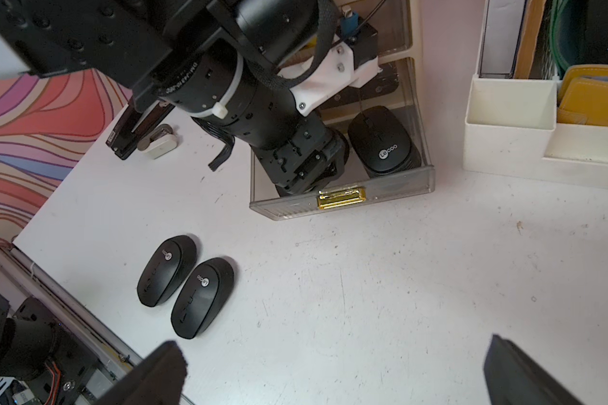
Say whether the arm needs to shift left or right to align with the black mouse at x=205, y=291.
=> left
How much more must the gripper move forward for its fingers to be level with the black mouse at x=205, y=291?
=> roughly 24.5 centimetres
